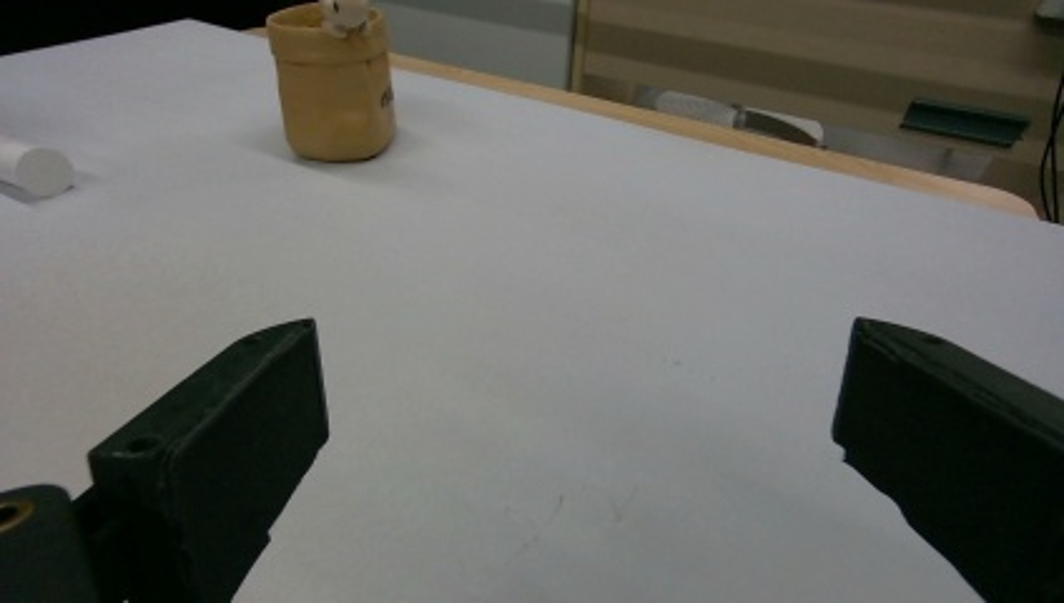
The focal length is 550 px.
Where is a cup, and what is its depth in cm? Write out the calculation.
Pixel: (332, 81)
Edge pixels: (280, 91), (391, 71)
Apparent span = sqrt((391 - 280)^2 + (91 - 71)^2) = 113 px
Physical span: about 6.7 cm
Depth = focal length * physical span / apparent span = 550 * 6.7 / 113 = 32.6 cm
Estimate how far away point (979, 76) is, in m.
1.086
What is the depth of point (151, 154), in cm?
34.4
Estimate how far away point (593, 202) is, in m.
0.322
